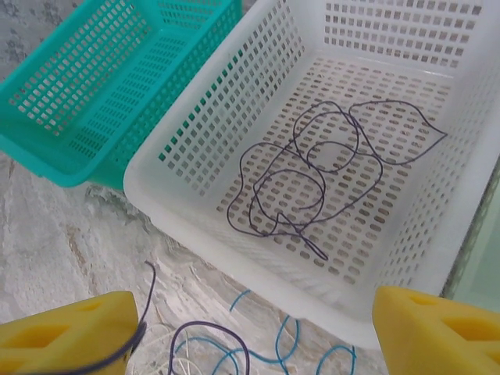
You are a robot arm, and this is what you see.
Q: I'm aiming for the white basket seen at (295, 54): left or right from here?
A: right
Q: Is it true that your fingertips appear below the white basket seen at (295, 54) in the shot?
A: yes
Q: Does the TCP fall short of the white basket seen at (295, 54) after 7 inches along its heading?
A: yes
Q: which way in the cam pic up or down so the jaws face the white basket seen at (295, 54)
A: up
